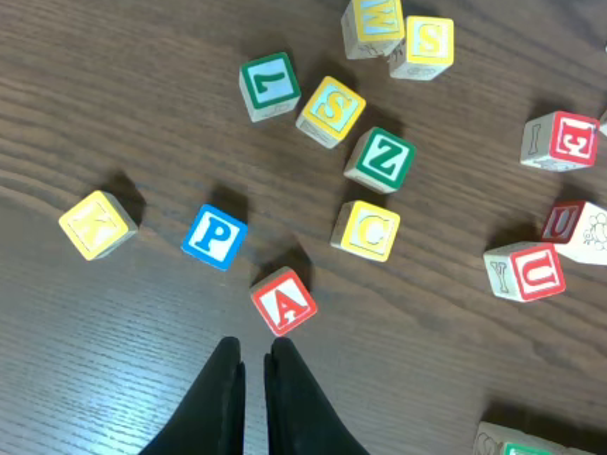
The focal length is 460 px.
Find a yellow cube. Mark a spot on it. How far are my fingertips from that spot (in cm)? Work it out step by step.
Where the fingertips would meet: pixel (246, 364), depth ≈ 9.5 cm
Yellow cube: pixel (99, 227), depth ≈ 26.5 cm
Ahead = object depth − fingertip depth = 26.5 − 9.5 = 17.0 cm
Right of the fingertips ≈ -8.7 cm
Down from the fingertips ≈ -1.9 cm
Straight-line distance = √(ahead² + right² + down²) = √(17.0² + (-8.7)² + (-1.9)²) = 19.2 cm
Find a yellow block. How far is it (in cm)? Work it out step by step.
Position in the image: (371, 228)
Edge pixels: (363, 255), (379, 207)
Size in pixels = √((379 − 363)² + (255 − 207)²) = 51 px
Physical size ≈ 3.0 cm
Distance = focal length × physical size / size in pixels = 460 × 3.0 / 51 = 27.1 cm
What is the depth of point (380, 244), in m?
0.27
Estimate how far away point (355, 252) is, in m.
0.30
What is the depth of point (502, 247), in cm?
30.7
